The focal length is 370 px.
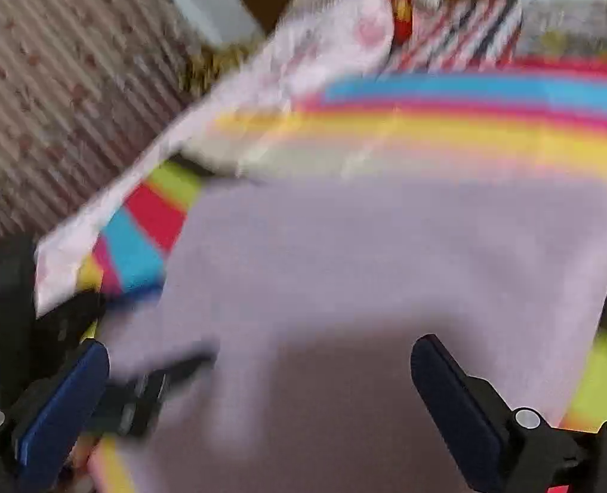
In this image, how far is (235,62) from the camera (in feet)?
6.105

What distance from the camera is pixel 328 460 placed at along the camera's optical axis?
0.562 ft

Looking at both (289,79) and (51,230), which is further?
(51,230)

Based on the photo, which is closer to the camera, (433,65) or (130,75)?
(433,65)

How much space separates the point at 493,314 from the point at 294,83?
0.986m

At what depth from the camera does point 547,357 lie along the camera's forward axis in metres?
0.149

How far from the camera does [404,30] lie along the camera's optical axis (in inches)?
41.90

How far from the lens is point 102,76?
68.38 inches

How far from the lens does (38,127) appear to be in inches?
60.96

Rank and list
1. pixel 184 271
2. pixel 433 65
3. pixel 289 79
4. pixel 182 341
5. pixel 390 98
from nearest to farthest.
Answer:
pixel 182 341
pixel 184 271
pixel 390 98
pixel 433 65
pixel 289 79

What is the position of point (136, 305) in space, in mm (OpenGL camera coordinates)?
(-139, -51, -284)

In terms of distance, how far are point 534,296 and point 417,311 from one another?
7.2 centimetres

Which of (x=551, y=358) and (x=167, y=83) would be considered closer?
(x=551, y=358)

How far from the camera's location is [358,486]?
0.154 meters

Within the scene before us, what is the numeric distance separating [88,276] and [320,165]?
0.425 metres

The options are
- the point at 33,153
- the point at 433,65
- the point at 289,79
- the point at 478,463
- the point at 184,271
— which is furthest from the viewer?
the point at 33,153

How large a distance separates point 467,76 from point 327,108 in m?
0.210

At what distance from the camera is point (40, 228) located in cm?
165.2

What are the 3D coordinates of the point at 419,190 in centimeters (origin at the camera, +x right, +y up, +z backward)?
(9.1, 4.3, -27.8)

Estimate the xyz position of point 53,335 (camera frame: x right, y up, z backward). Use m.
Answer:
(-0.155, -0.057, -0.189)

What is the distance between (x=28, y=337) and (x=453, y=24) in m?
1.358

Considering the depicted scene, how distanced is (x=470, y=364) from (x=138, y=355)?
21.9cm

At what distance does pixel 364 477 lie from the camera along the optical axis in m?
0.157
